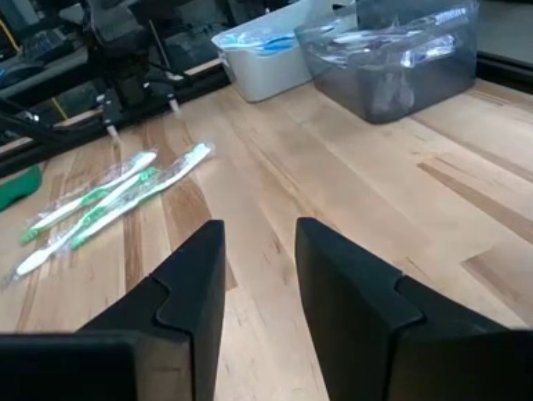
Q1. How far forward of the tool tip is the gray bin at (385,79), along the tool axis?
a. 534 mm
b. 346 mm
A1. b. 346 mm

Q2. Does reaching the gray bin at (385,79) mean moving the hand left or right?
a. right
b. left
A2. a. right

